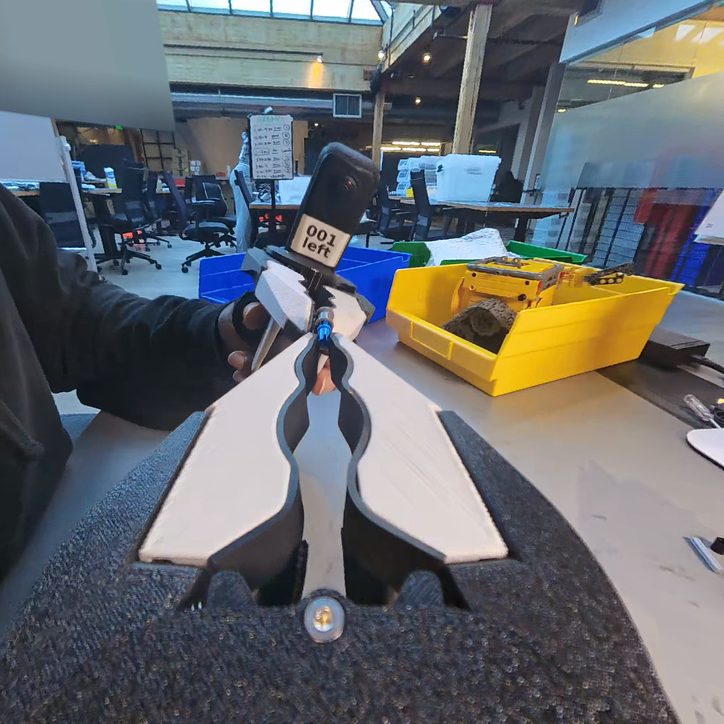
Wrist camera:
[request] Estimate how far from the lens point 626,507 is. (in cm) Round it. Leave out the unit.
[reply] 29
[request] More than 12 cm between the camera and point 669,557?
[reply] yes
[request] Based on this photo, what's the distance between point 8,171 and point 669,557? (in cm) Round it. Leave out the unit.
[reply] 316
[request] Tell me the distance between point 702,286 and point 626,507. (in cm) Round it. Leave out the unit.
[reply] 506
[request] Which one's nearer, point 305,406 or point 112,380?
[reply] point 305,406
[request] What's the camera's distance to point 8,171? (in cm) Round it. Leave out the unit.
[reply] 206
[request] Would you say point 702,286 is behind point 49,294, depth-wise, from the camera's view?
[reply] yes
